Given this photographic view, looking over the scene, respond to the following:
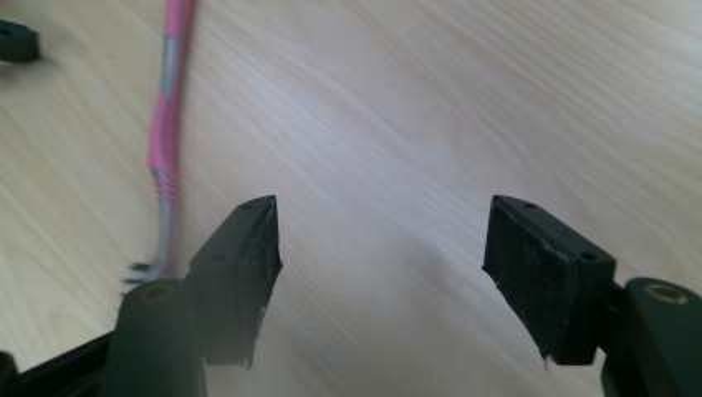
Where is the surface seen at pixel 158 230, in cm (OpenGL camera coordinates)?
(-8.6, -1.4, -16.0)

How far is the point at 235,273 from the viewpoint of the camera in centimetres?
6.8

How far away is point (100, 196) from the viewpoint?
166 millimetres

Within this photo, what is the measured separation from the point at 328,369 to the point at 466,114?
4.90 inches

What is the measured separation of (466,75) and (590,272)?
123 mm

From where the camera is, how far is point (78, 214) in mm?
165

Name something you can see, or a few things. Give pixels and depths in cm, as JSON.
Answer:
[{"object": "toothbrush", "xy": [169, 124], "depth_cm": 17.1}]

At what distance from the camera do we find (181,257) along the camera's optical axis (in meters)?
0.156

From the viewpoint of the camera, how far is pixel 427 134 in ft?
0.533

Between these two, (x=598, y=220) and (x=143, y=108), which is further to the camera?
(x=143, y=108)

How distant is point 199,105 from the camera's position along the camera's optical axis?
0.571ft

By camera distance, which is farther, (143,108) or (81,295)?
(143,108)

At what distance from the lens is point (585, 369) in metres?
0.130

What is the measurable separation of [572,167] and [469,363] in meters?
0.093

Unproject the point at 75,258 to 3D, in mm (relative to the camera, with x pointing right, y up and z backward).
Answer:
(-123, -27, -160)

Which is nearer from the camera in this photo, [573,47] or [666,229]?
[666,229]

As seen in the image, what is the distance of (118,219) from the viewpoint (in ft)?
0.534
